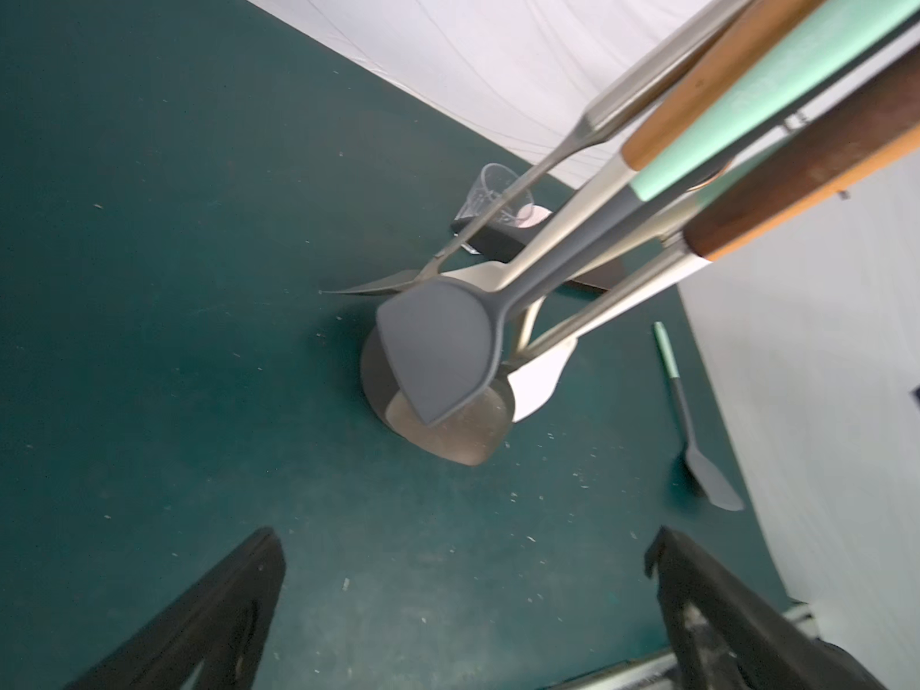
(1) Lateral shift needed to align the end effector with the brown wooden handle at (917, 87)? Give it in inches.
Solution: 5.3 in to the right or so.
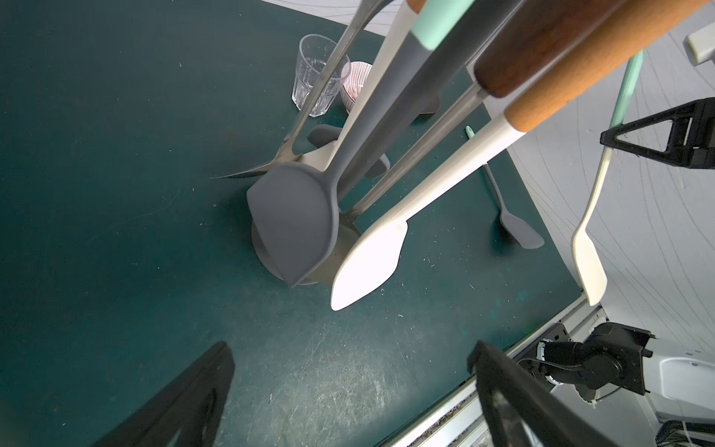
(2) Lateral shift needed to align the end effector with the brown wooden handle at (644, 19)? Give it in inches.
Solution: 3.2 in to the right or so.
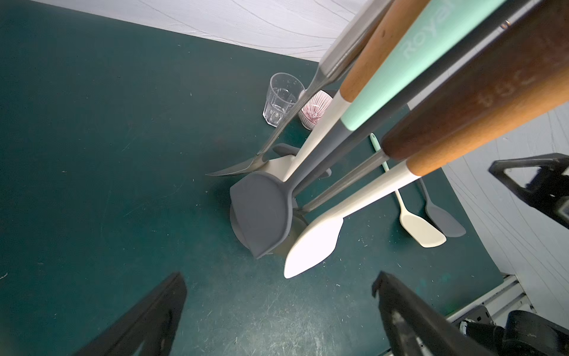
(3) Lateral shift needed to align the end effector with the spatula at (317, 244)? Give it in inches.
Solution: 1.8 in to the right or so.
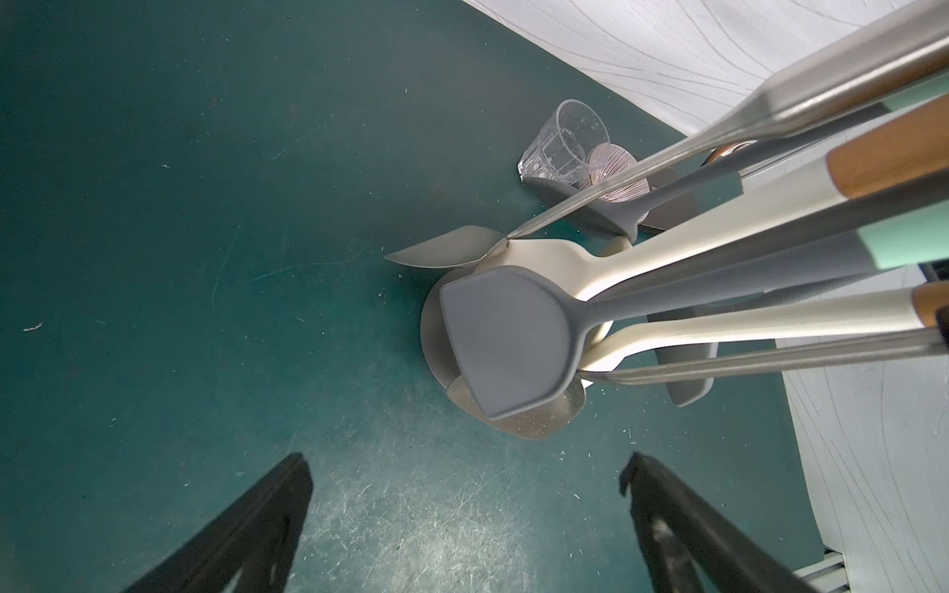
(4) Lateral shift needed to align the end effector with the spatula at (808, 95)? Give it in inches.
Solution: 4.1 in to the right or so.
